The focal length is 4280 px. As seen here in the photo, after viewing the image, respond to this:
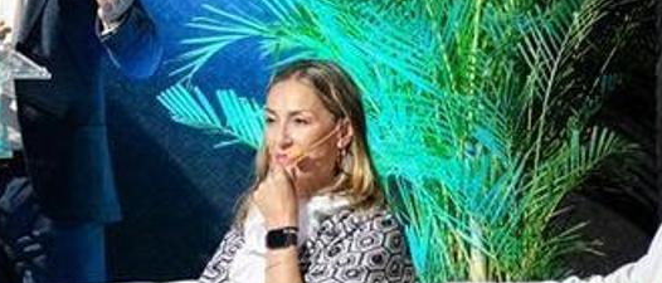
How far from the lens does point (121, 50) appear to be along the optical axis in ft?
37.0

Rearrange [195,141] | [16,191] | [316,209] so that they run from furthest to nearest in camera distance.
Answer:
[195,141] > [16,191] > [316,209]

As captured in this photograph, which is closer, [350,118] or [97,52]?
[350,118]

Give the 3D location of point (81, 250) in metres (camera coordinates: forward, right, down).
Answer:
(11.87, -0.69, 0.30)

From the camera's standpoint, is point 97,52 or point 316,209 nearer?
point 316,209

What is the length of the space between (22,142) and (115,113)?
6.90 feet

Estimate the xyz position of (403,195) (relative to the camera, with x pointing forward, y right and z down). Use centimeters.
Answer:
(1330, 22, 17)

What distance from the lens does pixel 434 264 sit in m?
13.1

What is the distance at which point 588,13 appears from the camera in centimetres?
1323

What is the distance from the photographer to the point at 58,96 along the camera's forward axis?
38.7ft

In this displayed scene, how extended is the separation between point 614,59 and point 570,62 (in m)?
0.31

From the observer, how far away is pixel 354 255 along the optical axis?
9308 millimetres

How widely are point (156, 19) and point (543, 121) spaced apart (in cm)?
136

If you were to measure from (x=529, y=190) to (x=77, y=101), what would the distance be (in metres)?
1.76

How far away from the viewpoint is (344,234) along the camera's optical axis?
30.7ft

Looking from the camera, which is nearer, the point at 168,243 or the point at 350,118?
the point at 350,118

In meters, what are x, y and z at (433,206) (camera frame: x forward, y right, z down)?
(13.03, 0.31, 0.20)

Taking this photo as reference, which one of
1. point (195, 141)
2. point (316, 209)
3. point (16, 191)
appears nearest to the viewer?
point (316, 209)

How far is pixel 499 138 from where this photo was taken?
1296 centimetres

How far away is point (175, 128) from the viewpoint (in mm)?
13717

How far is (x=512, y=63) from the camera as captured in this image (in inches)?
512

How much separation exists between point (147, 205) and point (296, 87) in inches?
170

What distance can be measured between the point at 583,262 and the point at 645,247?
0.68 feet
